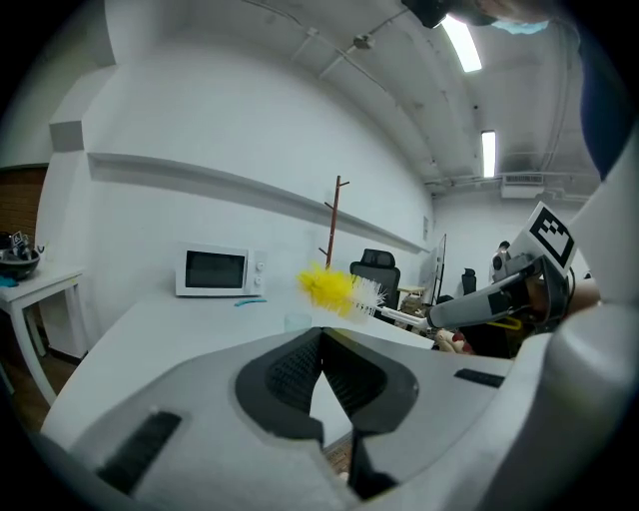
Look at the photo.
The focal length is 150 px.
Query: What's the camera depth reading for the point at [253, 229]? Answer in centimeters.
Result: Around 108.5 centimeters
Query: What's the camera depth reading for the point at [294, 305]? Answer in centimeters.
Result: Around 73.2 centimeters
Query: What's the camera depth reading for the point at [261, 255]? Answer in centimeters.
Result: Around 73.8 centimeters
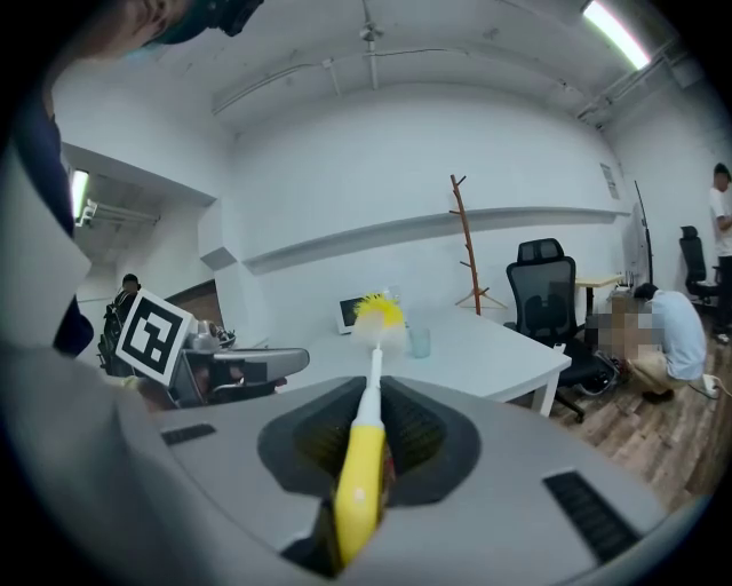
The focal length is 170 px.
Query: What's the camera depth reading for the point at [304, 251]? Answer in centimeters.
Result: Around 146.9 centimeters
Query: What's the camera depth reading for the point at [440, 161]? Answer in centimeters.
Result: Around 118.6 centimeters
Query: What's the camera depth reading for the point at [419, 190]? Answer in centimeters.
Result: Around 122.3 centimeters
